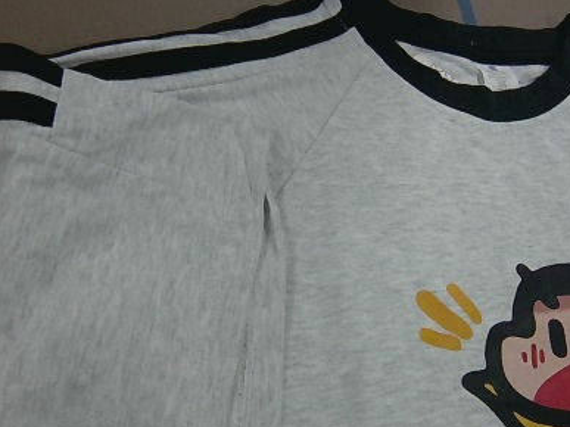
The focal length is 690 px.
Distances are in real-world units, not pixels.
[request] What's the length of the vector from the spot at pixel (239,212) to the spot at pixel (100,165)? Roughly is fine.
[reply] ~6 centimetres
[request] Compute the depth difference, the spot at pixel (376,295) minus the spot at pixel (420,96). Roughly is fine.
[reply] Roughly -7 centimetres.
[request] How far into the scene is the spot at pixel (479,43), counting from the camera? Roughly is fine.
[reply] It's about 42 centimetres away.
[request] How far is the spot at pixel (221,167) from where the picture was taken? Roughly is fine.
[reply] I'd estimate 32 centimetres.
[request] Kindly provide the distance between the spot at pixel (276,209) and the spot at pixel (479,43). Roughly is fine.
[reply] My estimate is 19 centimetres.
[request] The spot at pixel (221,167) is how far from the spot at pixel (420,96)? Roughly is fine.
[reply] Close to 13 centimetres.
